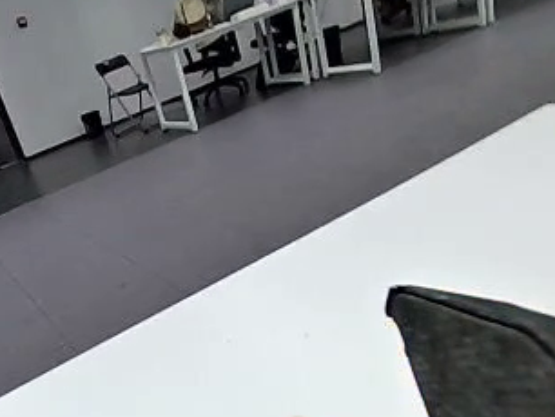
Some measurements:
Q1. Can you measure pixel [129, 359] to pixel [309, 303] in inches? Write numbers in words.
A1. Six inches.

Q2. distance from camera to pixel [432, 307] in inches? Write numbers in words.
A2. Three inches.

Q3. Does pixel [312, 325] appear closer to the camera than pixel [452, 387] in this picture?
A3. No.

